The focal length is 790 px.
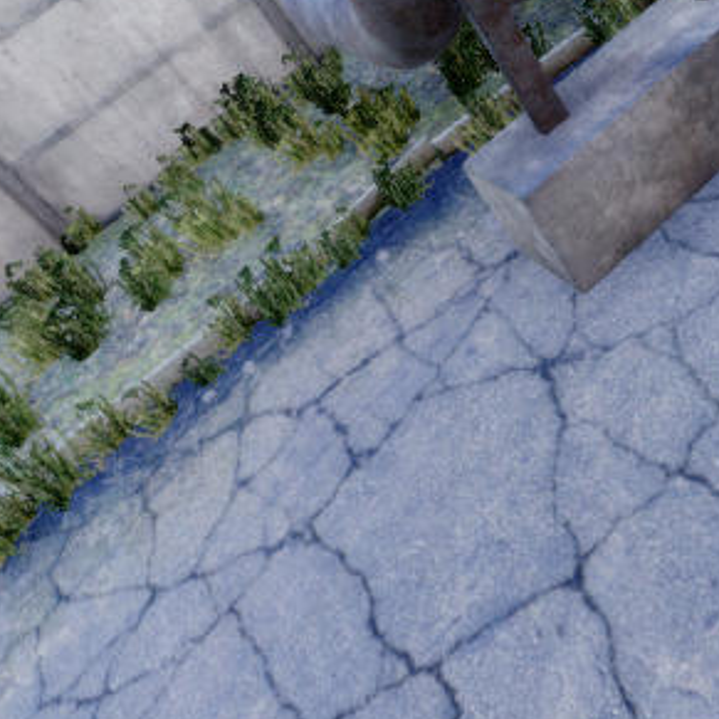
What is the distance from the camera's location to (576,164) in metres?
3.03

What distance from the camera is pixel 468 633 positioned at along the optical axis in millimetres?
2724

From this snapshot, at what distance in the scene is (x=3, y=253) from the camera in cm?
810

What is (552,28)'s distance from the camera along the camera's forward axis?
5.35 meters

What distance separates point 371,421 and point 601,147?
1592 mm

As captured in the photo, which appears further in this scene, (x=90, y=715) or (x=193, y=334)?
(x=193, y=334)

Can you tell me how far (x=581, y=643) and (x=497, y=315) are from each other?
1.57m

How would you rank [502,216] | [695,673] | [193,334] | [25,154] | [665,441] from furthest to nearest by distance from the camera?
[25,154]
[193,334]
[502,216]
[665,441]
[695,673]

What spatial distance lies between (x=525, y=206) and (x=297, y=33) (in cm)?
564

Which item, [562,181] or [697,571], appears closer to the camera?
[697,571]

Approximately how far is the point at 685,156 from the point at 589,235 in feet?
1.88

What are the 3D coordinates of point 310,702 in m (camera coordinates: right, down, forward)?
(-0.13, 1.10, 2.97)

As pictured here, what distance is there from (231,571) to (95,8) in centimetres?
578

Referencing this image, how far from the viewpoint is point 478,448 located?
3195mm

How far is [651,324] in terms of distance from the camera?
118 inches

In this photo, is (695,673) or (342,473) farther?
(342,473)

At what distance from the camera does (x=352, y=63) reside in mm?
7489

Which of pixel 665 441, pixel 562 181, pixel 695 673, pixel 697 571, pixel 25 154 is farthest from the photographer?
pixel 25 154

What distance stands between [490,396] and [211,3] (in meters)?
5.88

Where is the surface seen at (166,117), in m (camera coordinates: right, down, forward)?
(-1.87, -2.42, 7.92)

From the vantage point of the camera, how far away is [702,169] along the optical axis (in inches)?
128

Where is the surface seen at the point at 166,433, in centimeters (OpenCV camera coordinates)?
(-101, 35, 476)

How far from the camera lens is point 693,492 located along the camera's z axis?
2483 millimetres
